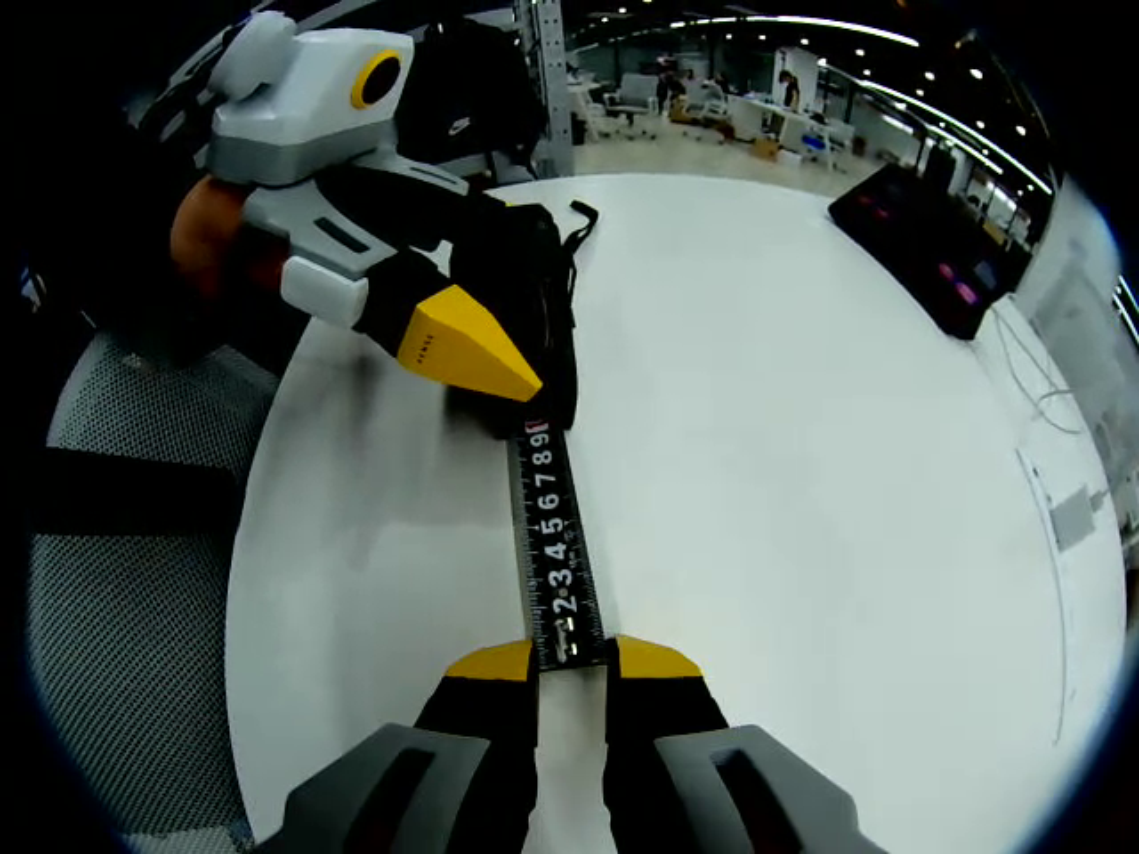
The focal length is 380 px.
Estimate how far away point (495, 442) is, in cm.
17.8
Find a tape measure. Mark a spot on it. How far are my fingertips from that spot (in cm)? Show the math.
Where the fingertips would meet: pixel (584, 627), depth ~ 12.5 cm
Tape measure: pixel (566, 632), depth ~ 10.7 cm
Ahead = object depth - fingertip depth = 10.7 - 12.5 = -1.8 cm
Right of the fingertips ~ -0.6 cm
Down from the fingertips ~ -0.7 cm
Straight-line distance = sqrt(ahead**2 + right**2 + down**2) = sqrt((-1.8)**2 + (-0.6)**2 + (-0.7)**2) = 2.0 cm
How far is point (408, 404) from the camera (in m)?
0.198
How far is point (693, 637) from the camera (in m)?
0.125
